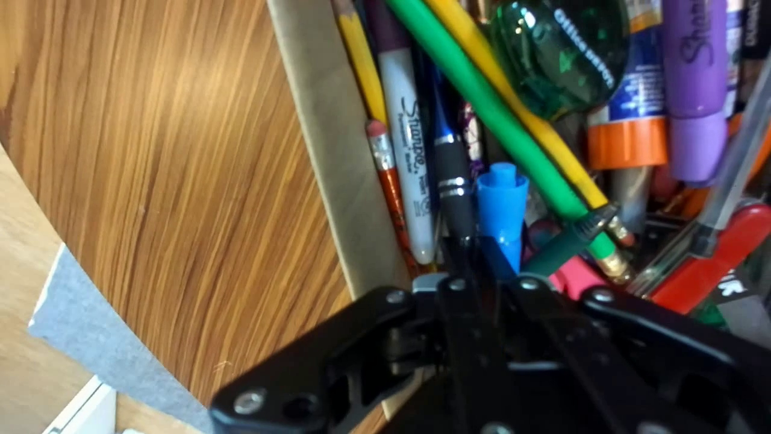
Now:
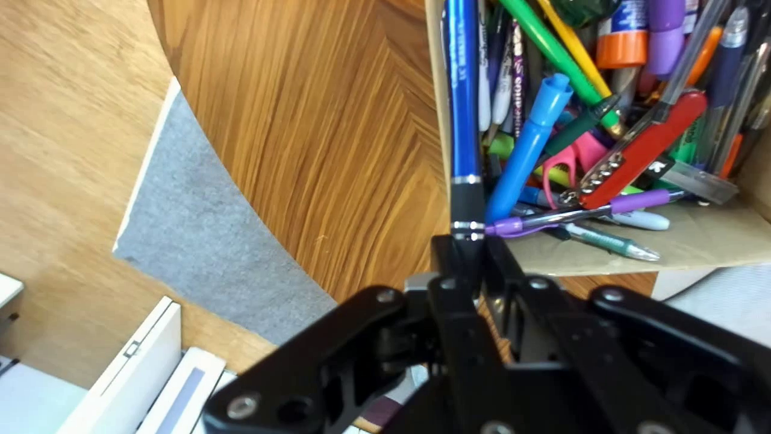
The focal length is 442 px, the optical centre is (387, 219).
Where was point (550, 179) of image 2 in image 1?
hidden
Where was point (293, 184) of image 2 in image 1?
[181, 294]
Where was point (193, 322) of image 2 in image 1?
[128, 403]
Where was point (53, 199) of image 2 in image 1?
out of view
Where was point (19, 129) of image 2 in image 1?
out of view
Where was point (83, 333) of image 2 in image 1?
[1, 414]
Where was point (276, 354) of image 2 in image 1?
on the gripper
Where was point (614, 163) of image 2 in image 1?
hidden
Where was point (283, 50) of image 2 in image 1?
[154, 118]
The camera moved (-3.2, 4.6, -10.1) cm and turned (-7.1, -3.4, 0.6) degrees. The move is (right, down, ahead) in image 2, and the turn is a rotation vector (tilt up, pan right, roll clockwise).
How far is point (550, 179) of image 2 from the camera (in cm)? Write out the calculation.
Same point in image 1: hidden, so can't triangulate
Depth by eye ≈ 31.2 cm
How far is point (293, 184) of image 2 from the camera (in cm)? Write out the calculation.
Same point in image 1: (181, 294)
Lens distortion: small
Without the rotation = (181, 294) rotated by (7.1, 3.4, -0.6) degrees = (215, 239)
Shift in x = 215 − 293 = -78 px
Pixels from centre = 215 − 387 = -172 px
Depth = (focal length × move right − pixels from centre × move ahead) ÷ shift = (442 × (-3.2) − (-172) × (-10.1)) ÷ (-78) = (-1414.4 − 1737.2) ÷ (-78) = -3151.6 ÷ (-78) = 40.4 cm
